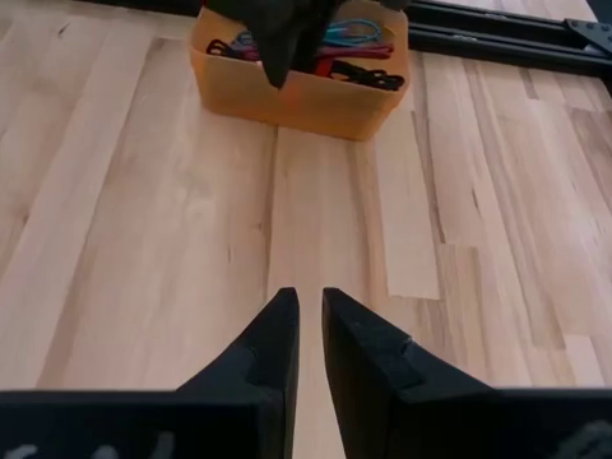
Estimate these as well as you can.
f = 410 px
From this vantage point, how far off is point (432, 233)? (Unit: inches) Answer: Somewhere near 14.1 inches.
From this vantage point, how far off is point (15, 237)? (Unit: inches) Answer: Somewhere near 11.2 inches.
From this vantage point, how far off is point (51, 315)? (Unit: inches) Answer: Somewhere near 10.3 inches.
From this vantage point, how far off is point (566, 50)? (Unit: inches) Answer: Somewhere near 20.0 inches.
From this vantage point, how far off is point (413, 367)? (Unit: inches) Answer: Somewhere near 2.6 inches.
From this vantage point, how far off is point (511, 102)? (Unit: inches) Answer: Somewhere near 18.5 inches.
